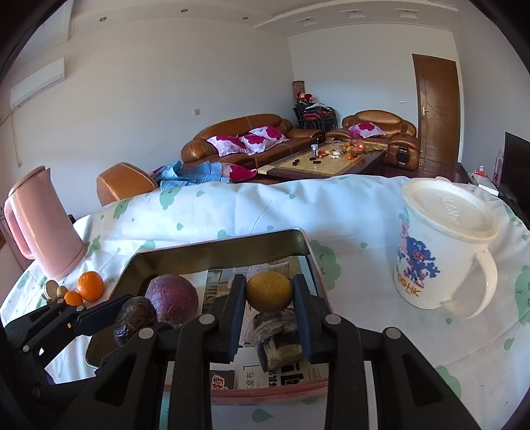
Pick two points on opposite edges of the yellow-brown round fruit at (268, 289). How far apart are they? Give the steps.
Real size ≈ 2.4 cm
Endpoints: (268, 271), (268, 312)
Apparent size = 312 - 271 = 41 px
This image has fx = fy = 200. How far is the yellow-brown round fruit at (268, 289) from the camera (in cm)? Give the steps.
Distance = focal length * real size / apparent size = 200 * 2.4 / 41 = 11.7 cm
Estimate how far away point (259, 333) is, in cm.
12.6
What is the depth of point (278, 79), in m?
3.309
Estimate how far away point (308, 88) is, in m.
3.590
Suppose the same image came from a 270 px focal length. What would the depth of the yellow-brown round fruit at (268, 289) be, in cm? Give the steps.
Distance = focal length * real size / apparent size = 270 * 2.4 / 41 = 15.8 cm
